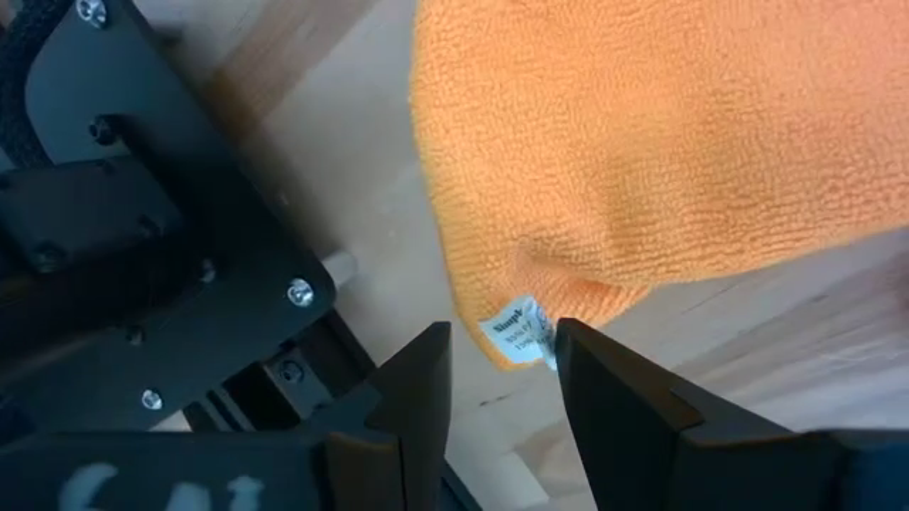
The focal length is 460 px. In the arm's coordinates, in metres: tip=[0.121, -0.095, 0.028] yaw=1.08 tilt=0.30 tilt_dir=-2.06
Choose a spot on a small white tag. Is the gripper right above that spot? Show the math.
Small white tag: at (519, 331)
Where the gripper would land: (507, 327)
Offset right in the image ≈ 0.004 m
Offset up in the image ≈ 0.000 m
Image right, in the arm's axes = (cos(yaw), sin(yaw)) = (cos(1.08), sin(1.08)) = (0.471, 0.882)
Image up, in the arm's axes = (-sin(yaw), cos(yaw)) = (-0.882, 0.471)
Move = offset right × image right + offset up × image up = 0.004 × (0.471, 0.882) + 0.000 × (-0.882, 0.471) = (0.002, 0.004) m
Target = tip + move = (0.121, -0.095) + (0.002, 0.004) = (0.123, -0.091) m
Length of the move = √(0.002² + 0.004²) = 0.004 m
Lined up (within 0.02 m)? 0.004 < 0.02, so yes
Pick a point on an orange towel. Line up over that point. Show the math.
Orange towel: at (663, 141)
Where the gripper would land: (507, 327)
Offset right in the image ≈ 0.033 m
Offset up in the image ≈ 0.045 m
Image right, in the arm's axes = (cos(yaw), sin(yaw)) = (cos(1.08), sin(1.08)) = (0.471, 0.882)
Image up, in the arm's axes = (-sin(yaw), cos(yaw)) = (-0.882, 0.471)
Move = offset right × image right + offset up × image up = 0.033 × (0.471, 0.882) + 0.045 × (-0.882, 0.471) = (-0.024, 0.050) m
Target = tip + move = (0.121, -0.095) + (-0.024, 0.050) = (0.097, -0.045) m
Length of the move = √((-0.024)² + 0.050²) = 0.055 m
Lined up before moving (within 0.02 m)? 0.055 ≥ 0.02, so no
